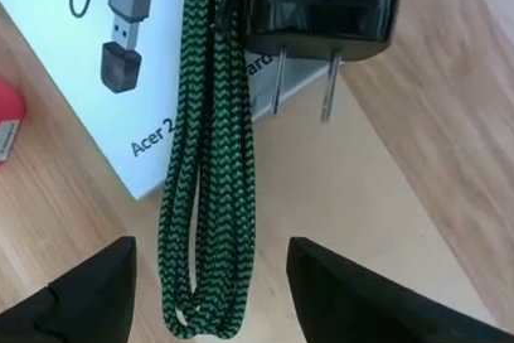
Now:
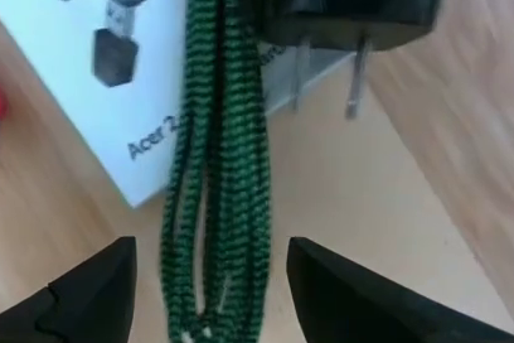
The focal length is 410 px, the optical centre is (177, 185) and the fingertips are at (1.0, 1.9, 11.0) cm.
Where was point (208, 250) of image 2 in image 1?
[201, 239]
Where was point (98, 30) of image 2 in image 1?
[107, 43]
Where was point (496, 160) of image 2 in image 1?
[471, 161]
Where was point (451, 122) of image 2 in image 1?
[429, 125]
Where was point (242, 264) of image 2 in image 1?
[229, 248]
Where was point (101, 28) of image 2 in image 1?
[109, 41]
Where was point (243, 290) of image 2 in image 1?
[227, 271]
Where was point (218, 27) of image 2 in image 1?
[208, 41]
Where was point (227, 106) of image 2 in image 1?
[215, 110]
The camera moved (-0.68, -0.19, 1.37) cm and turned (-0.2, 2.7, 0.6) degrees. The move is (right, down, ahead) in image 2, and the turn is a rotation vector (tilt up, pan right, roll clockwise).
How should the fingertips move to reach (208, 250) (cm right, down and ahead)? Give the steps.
In image 1: (201, 239)
Lens distortion: small
With the camera's turn undone = (201, 239) rotated by (0.2, -2.7, -0.6) degrees = (182, 237)
Shift in x = 182 - 208 = -26 px
Pixels from centre = 182 - 177 = 5 px
Depth = (focal length · move right - pixels from centre · move ahead) / shift = (410 · (-0.68) - 5 · 1.37) / (-26) = (-278.8 - 6.85) / (-26) = -285.65 / (-26) = 11.0 cm
Right of the camera = (x - centre x) · depth / focal length = (208 - 177) · 11.0 / 410 = 0.8 cm
Down from the camera = (y - centre y) · depth / focal length = (250 - 185) · 11.0 / 410 = 1.7 cm
From the fingertips = (right, down, depth) - fingertips = (0.8, 1.7, 11.0) - (1.0, 1.9, 11.0) = (-0.2, -0.2, 0.0) cm
Between the fingers? yes
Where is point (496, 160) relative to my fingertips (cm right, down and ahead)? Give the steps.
In image 1: (471, 161)
Lens distortion: small
With the camera's turn undone = (471, 161) rotated by (0.2, -2.7, -0.6) degrees = (442, 157)
Shift in x = 442 - 496 = -54 px
Pixels from centre = 442 - 177 = 265 px
Depth = (focal length · move right - pixels from centre · move ahead) / shift = (410 · (-0.68) - 265 · 1.37) / (-54) = (-278.8 - 363.05) / (-54) = -641.85 / (-54) = 11.9 cm
Right of the camera = (x - centre x) · depth / focal length = (496 - 177) · 11.9 / 410 = 9.3 cm
Down from the camera = (y - centre y) · depth / focal length = (160 - 185) · 11.9 / 410 = -0.7 cm
From the fingertips = (right, down, depth) - fingertips = (9.3, -0.7, 11.9) - (1.0, 1.9, 11.0) = (8.3, -2.6, 0.9) cm
Between the fingers? no
